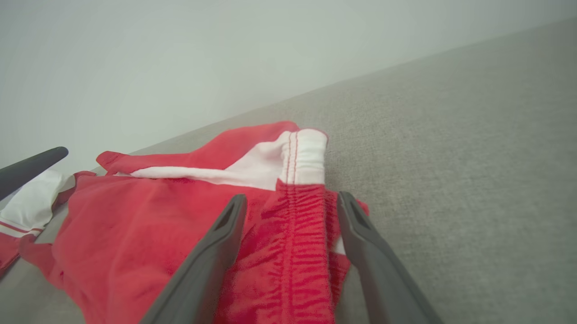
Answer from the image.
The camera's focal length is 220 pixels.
Camera-to-spot at (x=409, y=169) range?
(1) 7.6 cm (2) 4.7 cm (3) 2.9 cm (4) 12.2 cm
(4) 12.2 cm
Camera-to-spot at (x=75, y=82) range?
(1) 54.3 cm (2) 118.2 cm (3) 257.2 cm (4) 25.0 cm
(1) 54.3 cm
Camera-to-spot at (x=98, y=12) range?
(1) 83.2 cm (2) 21.2 cm (3) 42.0 cm (4) 10.7 cm
(3) 42.0 cm
